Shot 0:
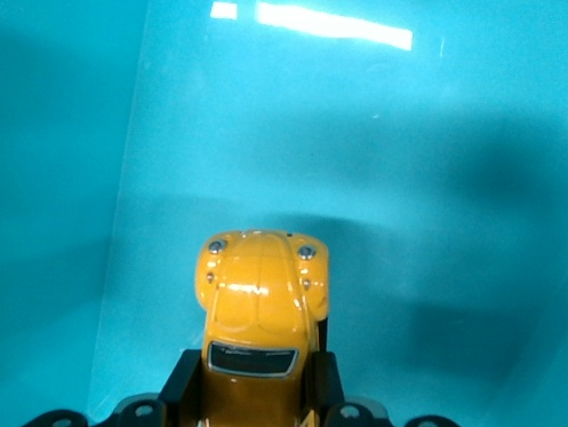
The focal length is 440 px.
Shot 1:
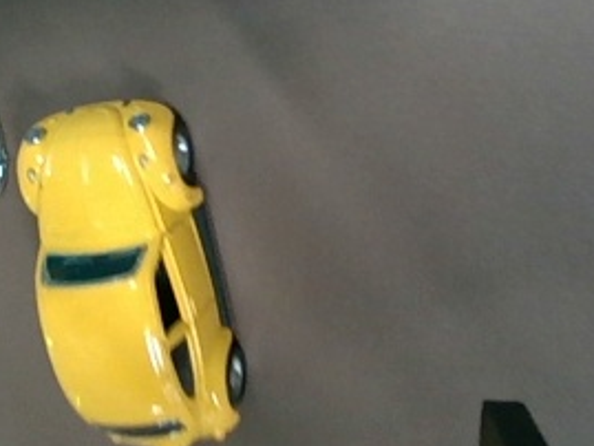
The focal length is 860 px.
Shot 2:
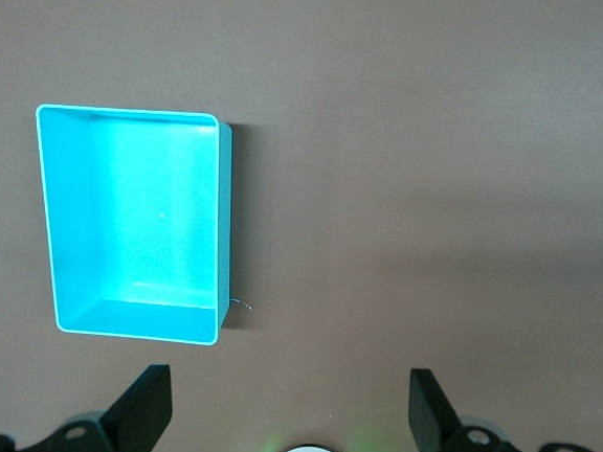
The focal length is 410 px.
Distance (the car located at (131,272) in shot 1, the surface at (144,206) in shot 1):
0.018 metres.
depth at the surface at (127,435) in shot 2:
0.117 metres.
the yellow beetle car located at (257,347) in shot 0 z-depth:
0.146 metres.
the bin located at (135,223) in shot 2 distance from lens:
0.666 metres.
